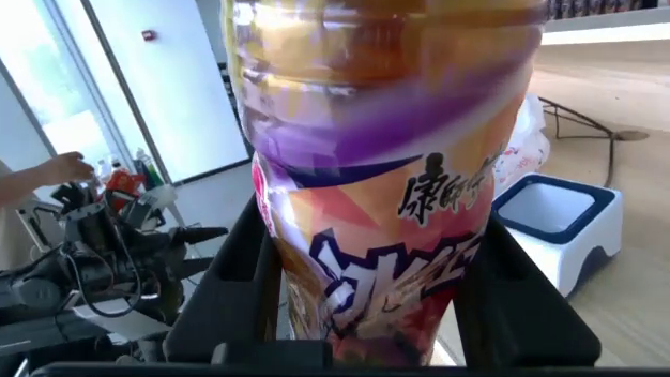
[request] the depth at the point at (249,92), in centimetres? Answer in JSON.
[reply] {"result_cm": 6.9}
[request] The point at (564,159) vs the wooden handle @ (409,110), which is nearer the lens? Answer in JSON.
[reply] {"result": null}
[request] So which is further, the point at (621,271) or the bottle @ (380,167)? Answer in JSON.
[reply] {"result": "point at (621,271)"}
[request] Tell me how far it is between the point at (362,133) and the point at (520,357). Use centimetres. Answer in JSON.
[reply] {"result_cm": 5.2}
